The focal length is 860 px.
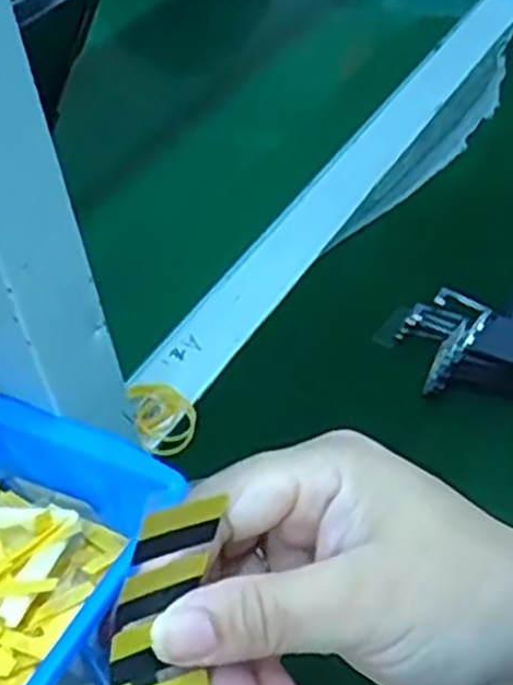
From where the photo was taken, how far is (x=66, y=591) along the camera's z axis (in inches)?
14.31

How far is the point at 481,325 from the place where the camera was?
0.453 m

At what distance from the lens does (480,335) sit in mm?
446

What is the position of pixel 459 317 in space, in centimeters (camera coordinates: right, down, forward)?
(11.1, -1.3, 46.8)

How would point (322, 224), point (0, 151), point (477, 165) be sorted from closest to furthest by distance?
point (0, 151)
point (322, 224)
point (477, 165)

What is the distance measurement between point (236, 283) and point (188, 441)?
114 millimetres

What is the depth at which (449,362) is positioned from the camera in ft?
1.438

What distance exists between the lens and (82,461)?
36.4 centimetres

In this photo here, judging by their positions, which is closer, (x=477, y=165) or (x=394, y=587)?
(x=394, y=587)

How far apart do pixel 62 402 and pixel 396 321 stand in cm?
20.9

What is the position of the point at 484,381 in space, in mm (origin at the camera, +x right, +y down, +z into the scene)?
(117, 20, 440)

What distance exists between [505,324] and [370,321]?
0.086 m

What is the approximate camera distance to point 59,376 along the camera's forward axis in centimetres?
36.0

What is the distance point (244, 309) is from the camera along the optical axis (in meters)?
0.506

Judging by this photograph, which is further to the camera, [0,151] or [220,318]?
[220,318]

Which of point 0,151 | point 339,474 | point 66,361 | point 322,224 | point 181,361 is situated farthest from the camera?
point 322,224

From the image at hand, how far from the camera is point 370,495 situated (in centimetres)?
22.0

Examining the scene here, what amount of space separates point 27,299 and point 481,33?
1.891ft

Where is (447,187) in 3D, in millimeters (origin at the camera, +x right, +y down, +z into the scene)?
(148, -119, 674)

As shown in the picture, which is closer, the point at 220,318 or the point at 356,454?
the point at 356,454

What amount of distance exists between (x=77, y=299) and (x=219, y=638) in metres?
0.190

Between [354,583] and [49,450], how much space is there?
20.2 centimetres

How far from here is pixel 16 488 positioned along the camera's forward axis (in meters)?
0.412
